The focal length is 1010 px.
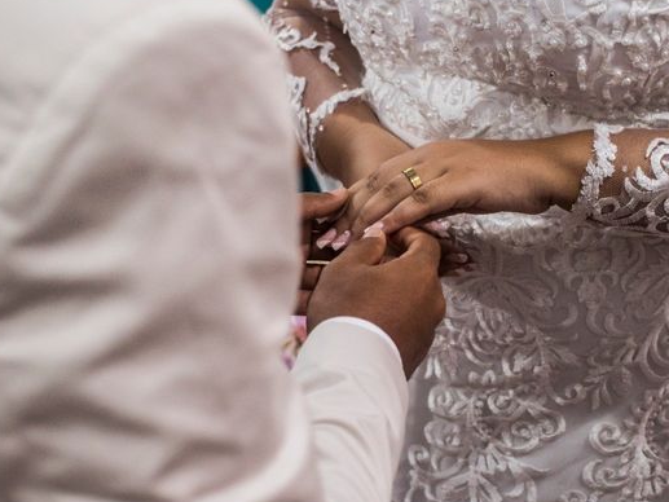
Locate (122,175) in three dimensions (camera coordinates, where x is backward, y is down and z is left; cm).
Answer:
(-40, -3, 8)

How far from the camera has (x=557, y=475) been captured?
4.20ft

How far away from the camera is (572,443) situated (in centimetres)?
126

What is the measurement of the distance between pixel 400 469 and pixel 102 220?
1.04 metres

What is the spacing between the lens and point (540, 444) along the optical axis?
1270 mm

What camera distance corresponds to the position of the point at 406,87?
1.27 metres

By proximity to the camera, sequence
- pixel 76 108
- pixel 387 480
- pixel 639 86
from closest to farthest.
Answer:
pixel 76 108 → pixel 387 480 → pixel 639 86

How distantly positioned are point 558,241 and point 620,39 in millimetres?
249

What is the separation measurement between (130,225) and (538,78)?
795mm

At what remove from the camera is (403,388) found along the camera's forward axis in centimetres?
79

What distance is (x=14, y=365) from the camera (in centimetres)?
42

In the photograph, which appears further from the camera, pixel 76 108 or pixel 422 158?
pixel 422 158

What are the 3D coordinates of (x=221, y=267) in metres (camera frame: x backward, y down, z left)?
(-0.43, 0.01, 0.05)

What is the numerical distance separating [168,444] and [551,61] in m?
0.78

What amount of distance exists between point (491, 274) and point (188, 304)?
839 mm

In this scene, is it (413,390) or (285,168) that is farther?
(413,390)

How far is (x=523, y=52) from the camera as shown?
1.09 metres

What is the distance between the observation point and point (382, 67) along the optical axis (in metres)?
1.29

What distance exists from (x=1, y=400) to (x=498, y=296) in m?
0.88

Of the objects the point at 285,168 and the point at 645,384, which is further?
the point at 645,384

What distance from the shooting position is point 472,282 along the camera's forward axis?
1.24 metres

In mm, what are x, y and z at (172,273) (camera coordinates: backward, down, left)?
(-418, 9, 66)

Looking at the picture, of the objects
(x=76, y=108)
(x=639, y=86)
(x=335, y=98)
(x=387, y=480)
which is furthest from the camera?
(x=335, y=98)
